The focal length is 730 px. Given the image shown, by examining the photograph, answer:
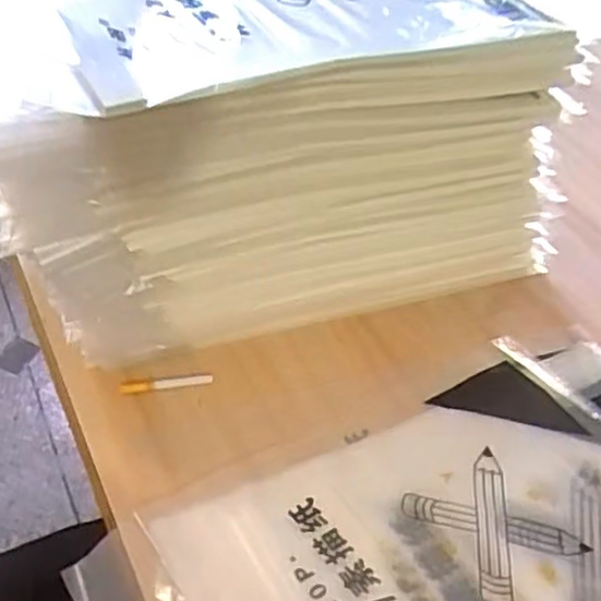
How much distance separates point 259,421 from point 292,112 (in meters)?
0.257

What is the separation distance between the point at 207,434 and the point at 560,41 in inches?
17.55

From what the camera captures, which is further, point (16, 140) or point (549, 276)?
point (549, 276)

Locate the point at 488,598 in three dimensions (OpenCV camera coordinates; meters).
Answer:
(0.139, 0.221, 0.529)

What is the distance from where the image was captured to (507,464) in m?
0.634

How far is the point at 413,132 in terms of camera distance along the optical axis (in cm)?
61.8

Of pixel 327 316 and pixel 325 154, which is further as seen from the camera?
pixel 327 316

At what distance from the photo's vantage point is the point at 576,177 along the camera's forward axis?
1.011 metres

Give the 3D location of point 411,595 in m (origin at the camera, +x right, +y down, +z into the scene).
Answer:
(0.083, 0.219, 0.528)

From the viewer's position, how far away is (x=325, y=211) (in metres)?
0.637

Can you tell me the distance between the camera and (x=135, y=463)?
595mm

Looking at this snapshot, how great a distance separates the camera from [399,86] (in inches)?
22.75

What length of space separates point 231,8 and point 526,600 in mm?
501

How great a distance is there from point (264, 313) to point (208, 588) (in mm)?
262

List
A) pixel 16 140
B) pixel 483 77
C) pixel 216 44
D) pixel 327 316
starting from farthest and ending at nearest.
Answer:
1. pixel 327 316
2. pixel 483 77
3. pixel 216 44
4. pixel 16 140

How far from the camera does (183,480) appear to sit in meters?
0.582

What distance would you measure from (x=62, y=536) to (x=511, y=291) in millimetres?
532

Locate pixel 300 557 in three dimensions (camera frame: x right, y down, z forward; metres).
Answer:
(0.000, 0.194, 0.536)

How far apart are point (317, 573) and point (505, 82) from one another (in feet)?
1.392

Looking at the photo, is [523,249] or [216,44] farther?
[523,249]

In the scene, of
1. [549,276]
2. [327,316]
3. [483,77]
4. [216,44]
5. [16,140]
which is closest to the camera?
[16,140]

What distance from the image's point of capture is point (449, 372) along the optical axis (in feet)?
2.317

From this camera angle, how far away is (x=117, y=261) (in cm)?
57.3
